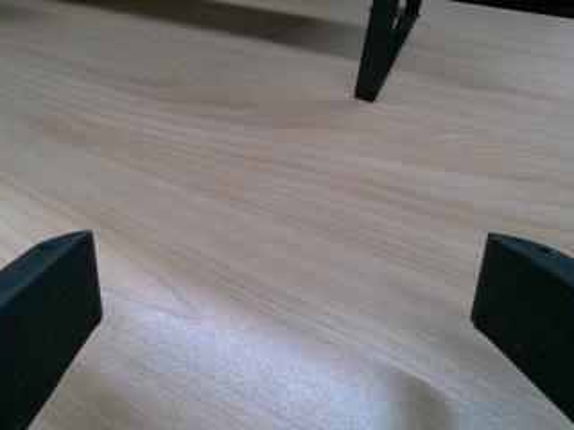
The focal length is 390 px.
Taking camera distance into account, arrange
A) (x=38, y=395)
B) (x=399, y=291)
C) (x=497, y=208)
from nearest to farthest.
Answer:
(x=38, y=395) < (x=399, y=291) < (x=497, y=208)

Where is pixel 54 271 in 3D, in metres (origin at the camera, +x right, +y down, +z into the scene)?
(-0.045, 0.011, 0.072)

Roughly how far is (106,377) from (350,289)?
109 millimetres

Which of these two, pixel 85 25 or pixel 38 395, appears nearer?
pixel 38 395

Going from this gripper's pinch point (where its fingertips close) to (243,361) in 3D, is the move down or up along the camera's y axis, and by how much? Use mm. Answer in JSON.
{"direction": "down", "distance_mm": 49}

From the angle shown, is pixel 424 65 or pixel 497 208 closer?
pixel 497 208

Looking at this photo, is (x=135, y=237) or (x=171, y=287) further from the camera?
(x=135, y=237)

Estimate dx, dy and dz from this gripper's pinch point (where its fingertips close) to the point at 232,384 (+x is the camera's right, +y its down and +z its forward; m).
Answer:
(-0.019, 0.055, 0.031)

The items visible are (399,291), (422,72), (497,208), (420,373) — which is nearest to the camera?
(420,373)

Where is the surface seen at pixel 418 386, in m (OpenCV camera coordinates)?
(0.050, 0.065, 0.153)

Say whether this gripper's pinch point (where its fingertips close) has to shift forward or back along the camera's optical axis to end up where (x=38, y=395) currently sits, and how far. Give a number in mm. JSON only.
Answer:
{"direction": "back", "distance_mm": 47}

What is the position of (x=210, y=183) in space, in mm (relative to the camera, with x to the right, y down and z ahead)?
(-46, -19, 230)

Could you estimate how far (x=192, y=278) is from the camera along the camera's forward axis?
0.584 feet

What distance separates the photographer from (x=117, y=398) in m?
0.13

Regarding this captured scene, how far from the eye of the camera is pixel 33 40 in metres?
0.37

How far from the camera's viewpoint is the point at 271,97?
31.7 cm

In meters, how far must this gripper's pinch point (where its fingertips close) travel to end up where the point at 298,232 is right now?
0.10

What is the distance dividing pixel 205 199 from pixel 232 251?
0.04m

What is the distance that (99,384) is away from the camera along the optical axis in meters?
0.14

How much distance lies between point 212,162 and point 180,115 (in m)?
0.07

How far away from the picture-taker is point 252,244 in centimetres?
19.8

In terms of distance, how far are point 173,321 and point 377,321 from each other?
8.8 cm

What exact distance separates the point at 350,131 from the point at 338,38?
0.20 m

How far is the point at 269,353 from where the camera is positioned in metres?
0.15

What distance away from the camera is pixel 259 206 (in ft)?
0.72

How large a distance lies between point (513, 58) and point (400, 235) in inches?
12.67

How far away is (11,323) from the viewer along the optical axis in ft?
0.19
